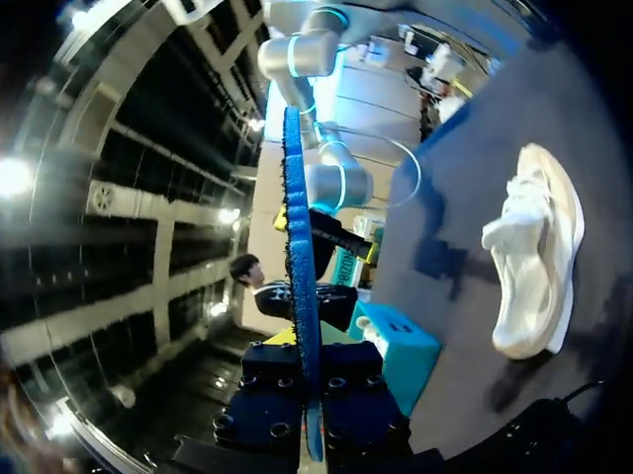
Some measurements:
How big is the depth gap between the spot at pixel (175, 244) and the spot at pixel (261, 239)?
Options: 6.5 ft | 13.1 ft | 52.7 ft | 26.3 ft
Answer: 6.5 ft
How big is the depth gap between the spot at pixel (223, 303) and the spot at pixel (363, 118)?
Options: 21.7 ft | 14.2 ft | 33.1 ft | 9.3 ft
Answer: 14.2 ft
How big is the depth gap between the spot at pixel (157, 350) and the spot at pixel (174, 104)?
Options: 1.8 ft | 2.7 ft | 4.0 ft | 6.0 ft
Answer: 2.7 ft
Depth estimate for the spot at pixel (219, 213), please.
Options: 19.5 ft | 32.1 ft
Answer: 19.5 ft
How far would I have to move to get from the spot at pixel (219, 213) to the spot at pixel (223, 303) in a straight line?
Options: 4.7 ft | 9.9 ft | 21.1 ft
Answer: 9.9 ft
